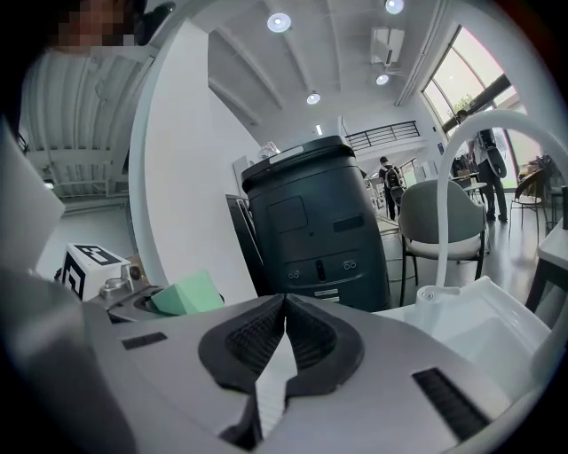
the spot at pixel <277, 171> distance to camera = 49.7 centimeters.
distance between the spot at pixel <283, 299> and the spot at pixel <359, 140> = 618.2 centimeters.
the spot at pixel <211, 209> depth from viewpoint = 34.4 centimeters.
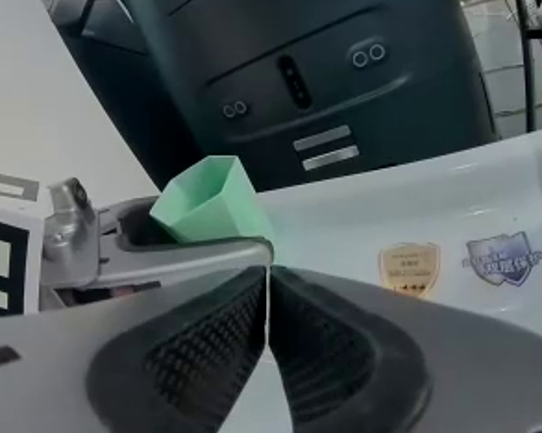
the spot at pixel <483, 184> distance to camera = 16.2 centimeters.
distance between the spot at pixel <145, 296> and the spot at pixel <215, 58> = 40.3 centimeters.
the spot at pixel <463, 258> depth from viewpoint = 15.6 centimeters.
